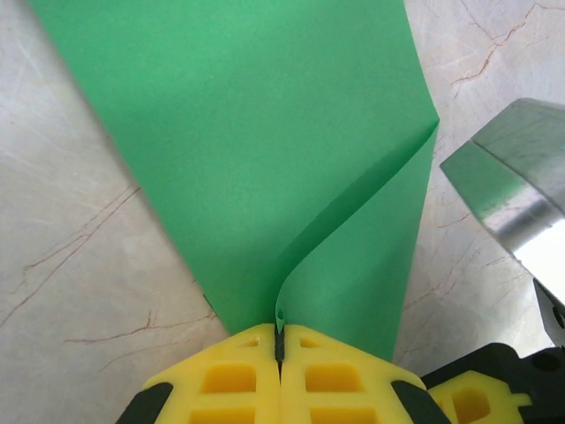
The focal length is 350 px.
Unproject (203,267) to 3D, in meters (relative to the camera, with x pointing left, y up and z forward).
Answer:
(0.018, -0.013, 0.084)

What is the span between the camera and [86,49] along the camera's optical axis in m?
0.070

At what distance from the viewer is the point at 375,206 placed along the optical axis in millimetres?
108

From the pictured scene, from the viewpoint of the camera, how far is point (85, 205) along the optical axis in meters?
0.072

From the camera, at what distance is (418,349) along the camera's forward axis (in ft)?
0.412

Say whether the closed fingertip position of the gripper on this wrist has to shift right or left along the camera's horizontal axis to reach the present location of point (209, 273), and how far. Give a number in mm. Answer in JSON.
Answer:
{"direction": "left", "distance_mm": 17}

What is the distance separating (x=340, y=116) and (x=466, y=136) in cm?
6.2

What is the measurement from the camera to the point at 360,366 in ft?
0.224

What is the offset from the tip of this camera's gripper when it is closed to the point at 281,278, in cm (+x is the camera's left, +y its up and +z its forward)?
(0.0, 1.7, 0.2)

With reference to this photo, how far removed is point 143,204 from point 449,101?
112 mm

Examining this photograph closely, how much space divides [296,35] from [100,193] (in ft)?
0.209

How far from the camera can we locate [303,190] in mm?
96

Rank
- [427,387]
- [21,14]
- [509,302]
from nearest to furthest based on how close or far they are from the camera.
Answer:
[21,14], [427,387], [509,302]

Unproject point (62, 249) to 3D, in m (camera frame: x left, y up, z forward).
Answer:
(0.044, -0.007, 0.070)

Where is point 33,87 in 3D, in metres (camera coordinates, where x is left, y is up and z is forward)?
(0.047, 0.025, 0.067)

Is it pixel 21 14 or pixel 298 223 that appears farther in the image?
pixel 298 223

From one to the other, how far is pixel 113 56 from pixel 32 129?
22mm

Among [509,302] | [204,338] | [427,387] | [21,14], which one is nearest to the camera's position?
[21,14]

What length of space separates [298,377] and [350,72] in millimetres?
83

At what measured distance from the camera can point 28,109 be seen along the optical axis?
0.066 m

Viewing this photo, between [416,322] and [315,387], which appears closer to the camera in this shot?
[315,387]

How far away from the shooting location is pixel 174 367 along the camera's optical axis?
68 millimetres

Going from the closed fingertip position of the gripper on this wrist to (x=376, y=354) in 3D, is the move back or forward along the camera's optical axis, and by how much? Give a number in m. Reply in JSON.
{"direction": "forward", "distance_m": 0.020}

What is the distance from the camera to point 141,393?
2.37 inches

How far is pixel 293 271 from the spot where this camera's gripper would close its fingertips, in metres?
0.020

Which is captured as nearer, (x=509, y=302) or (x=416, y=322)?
(x=416, y=322)

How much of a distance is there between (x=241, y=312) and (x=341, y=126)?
0.194 feet
